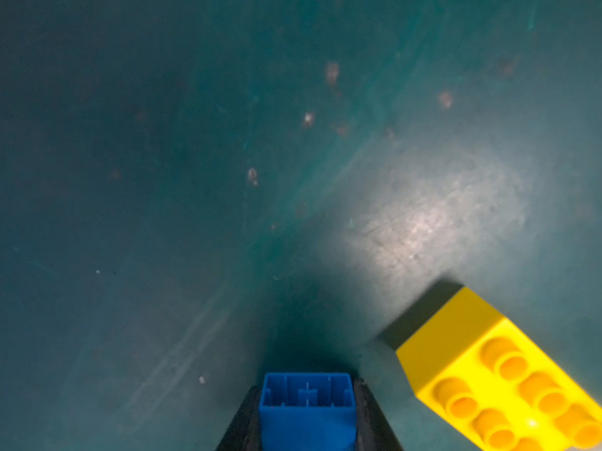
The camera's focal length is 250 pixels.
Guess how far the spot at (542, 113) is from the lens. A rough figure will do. 0.07 m.
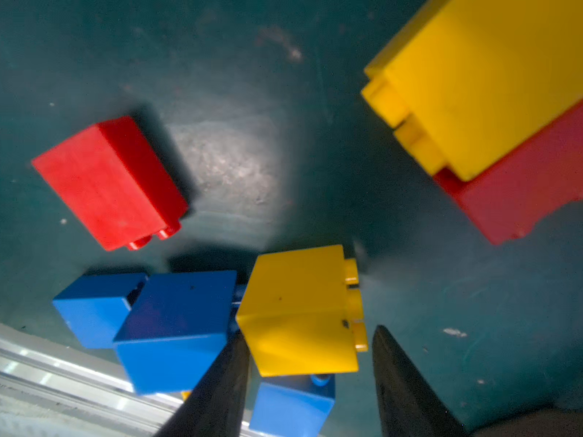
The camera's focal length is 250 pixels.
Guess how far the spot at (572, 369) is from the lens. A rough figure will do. 0.13 m.
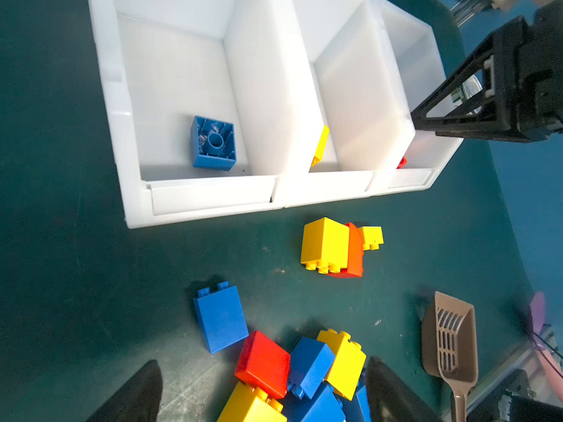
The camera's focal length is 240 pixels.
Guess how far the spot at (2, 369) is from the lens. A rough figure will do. 0.11 m.
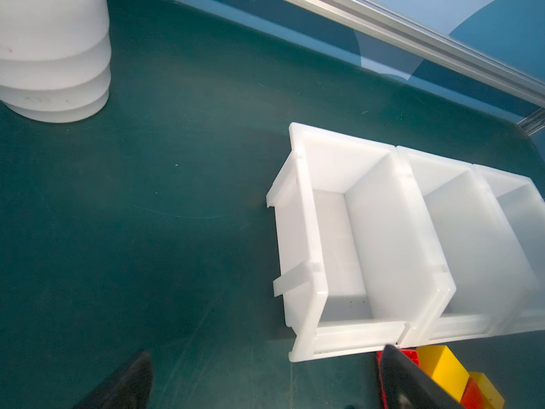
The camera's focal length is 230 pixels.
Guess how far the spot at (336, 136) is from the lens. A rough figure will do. 0.22 m.
